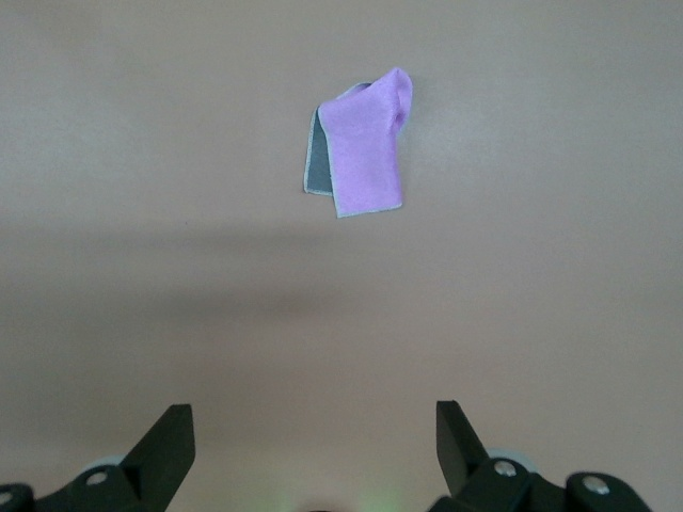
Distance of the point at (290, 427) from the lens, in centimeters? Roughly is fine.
About 66 centimeters
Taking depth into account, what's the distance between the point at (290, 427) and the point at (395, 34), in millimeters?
About 602 millimeters
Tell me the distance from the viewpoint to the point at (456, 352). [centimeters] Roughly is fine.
About 63 centimeters
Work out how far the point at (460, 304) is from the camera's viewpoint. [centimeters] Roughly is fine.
About 61 centimeters
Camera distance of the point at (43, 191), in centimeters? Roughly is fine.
About 60 centimeters
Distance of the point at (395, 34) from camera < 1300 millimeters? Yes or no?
Yes
